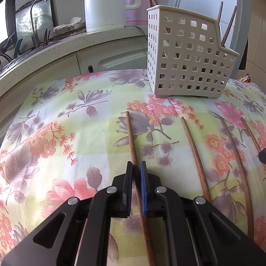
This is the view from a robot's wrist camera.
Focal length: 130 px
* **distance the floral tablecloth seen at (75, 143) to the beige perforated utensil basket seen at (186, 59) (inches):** 7.6
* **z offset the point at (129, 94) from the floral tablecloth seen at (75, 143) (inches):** 2.3
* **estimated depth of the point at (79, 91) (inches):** 8.9
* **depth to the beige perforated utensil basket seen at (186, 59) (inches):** 5.8
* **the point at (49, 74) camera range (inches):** 10.8
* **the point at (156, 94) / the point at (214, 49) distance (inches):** 4.9
